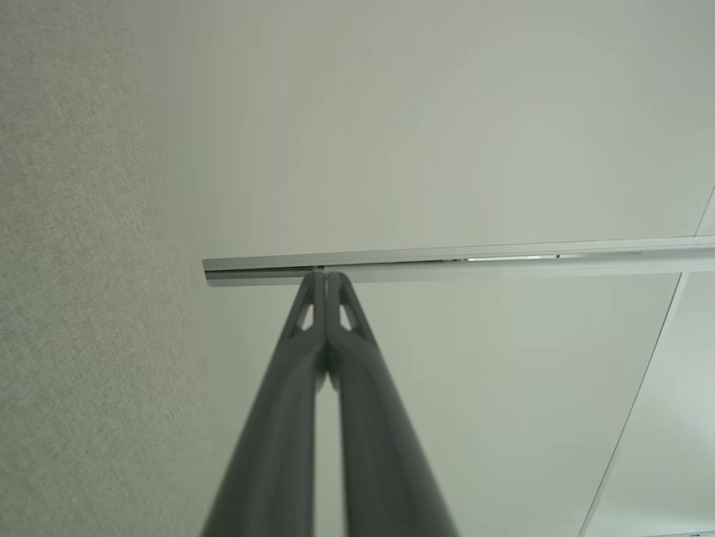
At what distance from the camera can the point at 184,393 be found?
0.34 m

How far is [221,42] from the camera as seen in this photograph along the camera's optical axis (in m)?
0.53

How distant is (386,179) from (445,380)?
51.8cm

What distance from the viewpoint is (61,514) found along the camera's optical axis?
18.2 centimetres

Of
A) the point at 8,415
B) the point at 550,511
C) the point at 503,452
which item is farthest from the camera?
the point at 550,511

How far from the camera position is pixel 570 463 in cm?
103.4

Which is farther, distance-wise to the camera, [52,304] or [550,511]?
[550,511]

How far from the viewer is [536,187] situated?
716 millimetres

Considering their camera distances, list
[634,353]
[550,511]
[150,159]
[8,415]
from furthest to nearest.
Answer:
[550,511]
[634,353]
[150,159]
[8,415]

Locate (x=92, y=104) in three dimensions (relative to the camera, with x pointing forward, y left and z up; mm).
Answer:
(224, 175, 109)

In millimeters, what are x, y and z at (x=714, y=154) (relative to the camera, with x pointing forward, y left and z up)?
(709, -692, 220)

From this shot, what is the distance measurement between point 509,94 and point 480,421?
775 mm

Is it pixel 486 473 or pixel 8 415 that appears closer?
pixel 8 415

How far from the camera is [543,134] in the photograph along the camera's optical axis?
0.67 metres

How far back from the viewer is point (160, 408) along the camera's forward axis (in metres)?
0.29

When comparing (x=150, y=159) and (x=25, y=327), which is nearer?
(x=25, y=327)

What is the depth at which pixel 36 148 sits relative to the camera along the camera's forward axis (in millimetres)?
176

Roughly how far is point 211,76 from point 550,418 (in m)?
1.08

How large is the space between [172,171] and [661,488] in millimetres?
1502

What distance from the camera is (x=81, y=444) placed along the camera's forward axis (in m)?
0.20

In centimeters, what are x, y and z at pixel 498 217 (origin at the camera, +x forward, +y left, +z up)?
(73.9, -28.0, 10.2)

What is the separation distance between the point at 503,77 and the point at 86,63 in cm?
62.1

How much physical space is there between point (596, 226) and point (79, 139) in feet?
2.81
